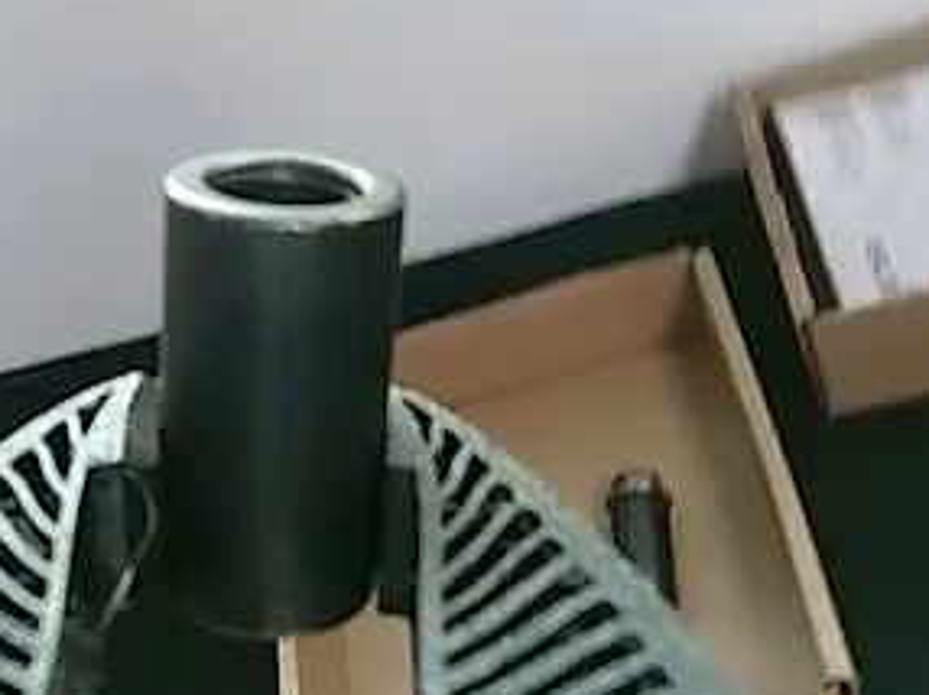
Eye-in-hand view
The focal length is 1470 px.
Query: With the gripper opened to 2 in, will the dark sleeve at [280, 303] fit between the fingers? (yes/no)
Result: yes
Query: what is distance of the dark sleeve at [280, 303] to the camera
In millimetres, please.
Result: around 119 mm
